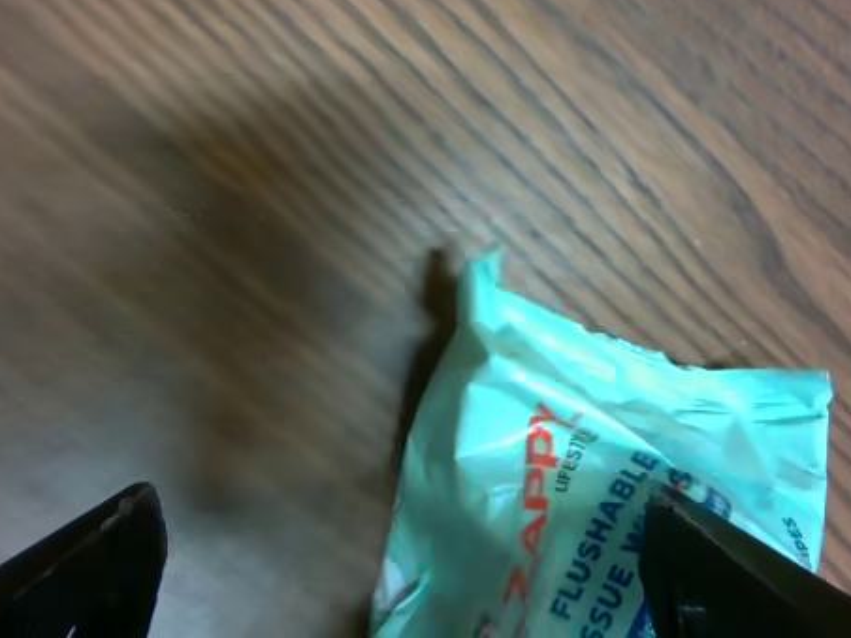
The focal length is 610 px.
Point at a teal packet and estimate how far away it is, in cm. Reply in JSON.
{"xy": [565, 422], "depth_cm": 10.2}
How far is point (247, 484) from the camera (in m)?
0.119
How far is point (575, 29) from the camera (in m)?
0.121
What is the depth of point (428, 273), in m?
0.121
